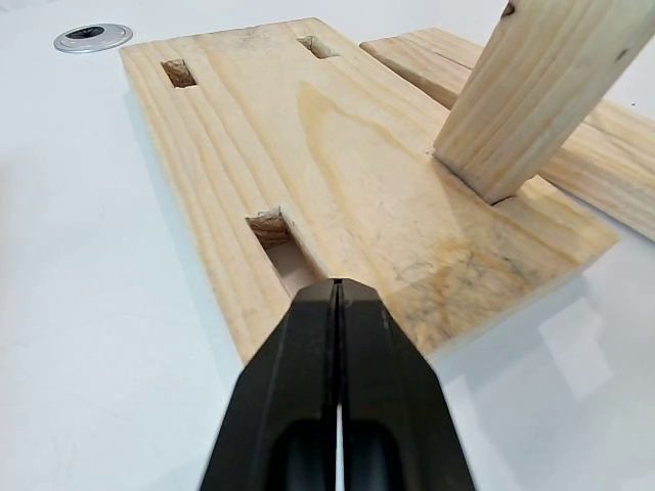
Can you tell if the spot at pixel <123, 353> is closer to the camera than the spot at pixel <299, 315>? (yes/no)
No.
how far away is the spot at pixel <143, 205> from the camera in this shot
16.0 cm.
Now determine: the spot at pixel <494, 291> or the spot at pixel <126, 335>, which is farther from the camera?
The spot at pixel <126, 335>.
Distance of the spot at pixel <113, 294> from the lens?
13.1 cm.
From where this photo was taken, how far away is the spot at pixel <542, 229>?
11.8 cm.
